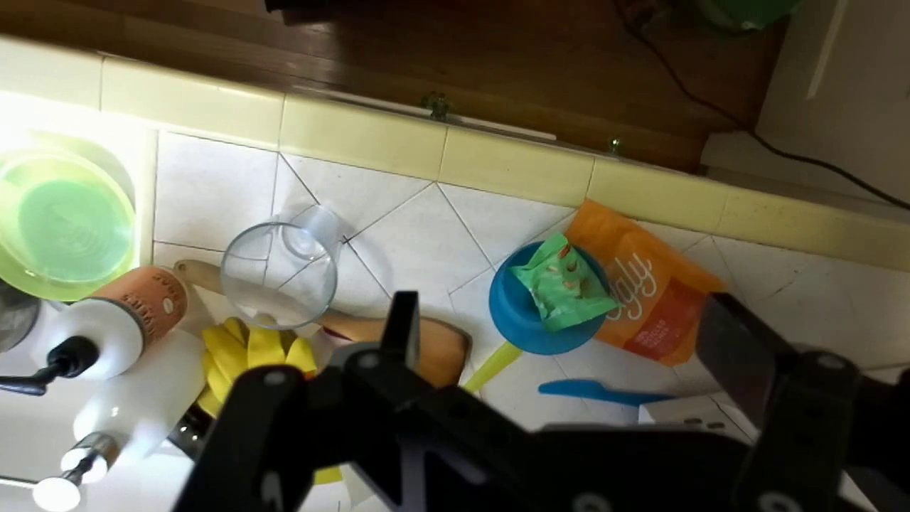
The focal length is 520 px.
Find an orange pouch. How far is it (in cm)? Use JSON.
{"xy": [662, 286], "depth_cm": 54.5}
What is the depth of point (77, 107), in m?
0.469
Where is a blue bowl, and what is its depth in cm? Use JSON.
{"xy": [513, 308], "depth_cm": 55.1}
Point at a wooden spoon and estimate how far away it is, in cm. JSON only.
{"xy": [443, 338], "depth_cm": 55.8}
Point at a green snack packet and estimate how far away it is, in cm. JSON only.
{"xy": [557, 276], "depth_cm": 50.6}
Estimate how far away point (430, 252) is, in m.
0.547
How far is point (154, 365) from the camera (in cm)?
46.2
